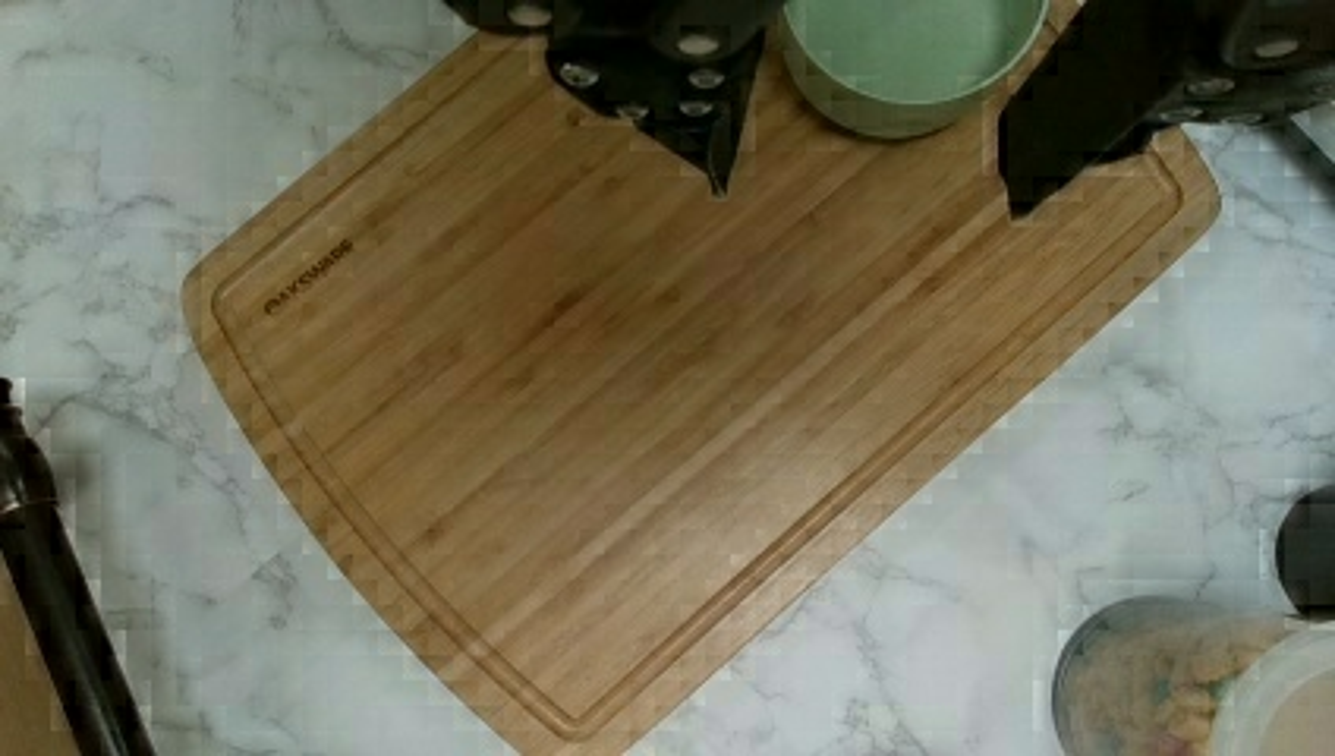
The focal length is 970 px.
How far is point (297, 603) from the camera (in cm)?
44.6
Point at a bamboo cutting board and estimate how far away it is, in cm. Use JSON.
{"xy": [599, 385], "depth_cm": 44.4}
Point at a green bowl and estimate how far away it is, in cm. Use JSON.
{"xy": [895, 61], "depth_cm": 44.8}
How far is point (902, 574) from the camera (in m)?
0.440
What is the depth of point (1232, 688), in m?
0.298
